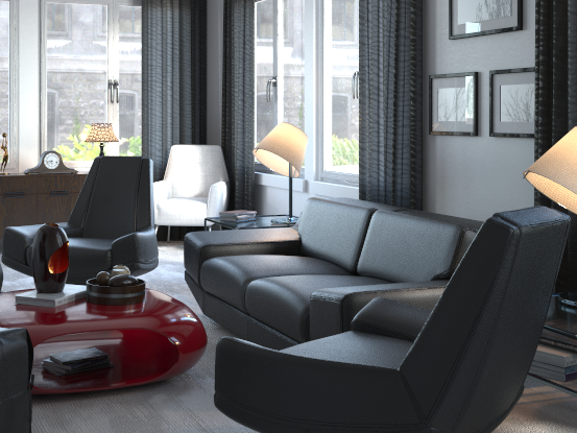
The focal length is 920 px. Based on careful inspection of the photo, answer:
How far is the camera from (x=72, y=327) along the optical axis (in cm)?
344

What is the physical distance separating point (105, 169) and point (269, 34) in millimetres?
2298

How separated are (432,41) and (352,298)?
87.1 inches

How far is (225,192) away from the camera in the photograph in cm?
746

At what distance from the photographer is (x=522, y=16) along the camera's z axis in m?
4.35

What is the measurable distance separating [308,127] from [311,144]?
128mm

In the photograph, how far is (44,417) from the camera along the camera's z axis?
328cm

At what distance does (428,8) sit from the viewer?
5077 millimetres

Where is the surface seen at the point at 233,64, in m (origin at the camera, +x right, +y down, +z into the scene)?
(-0.46, -1.26, 7.61)

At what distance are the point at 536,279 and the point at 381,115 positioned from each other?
3.13 meters

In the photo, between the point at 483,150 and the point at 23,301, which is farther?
the point at 483,150

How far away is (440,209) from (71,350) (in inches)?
83.3

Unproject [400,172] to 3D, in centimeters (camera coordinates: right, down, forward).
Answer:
(62, -25, 524)

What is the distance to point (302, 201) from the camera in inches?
264

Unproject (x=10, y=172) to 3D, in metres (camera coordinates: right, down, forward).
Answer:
(-2.24, -0.35, 7.33)

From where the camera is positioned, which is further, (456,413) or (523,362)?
(523,362)

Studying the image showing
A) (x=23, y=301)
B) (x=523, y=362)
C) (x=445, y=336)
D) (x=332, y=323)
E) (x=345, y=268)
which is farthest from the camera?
(x=345, y=268)

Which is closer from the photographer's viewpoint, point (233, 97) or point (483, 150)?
point (483, 150)

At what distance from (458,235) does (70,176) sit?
163 inches

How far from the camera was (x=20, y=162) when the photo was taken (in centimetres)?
742

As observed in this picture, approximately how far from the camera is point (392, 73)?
5249mm

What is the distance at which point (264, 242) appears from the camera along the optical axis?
490 cm

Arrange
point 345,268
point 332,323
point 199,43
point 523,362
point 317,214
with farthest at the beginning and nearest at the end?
point 199,43
point 317,214
point 345,268
point 332,323
point 523,362
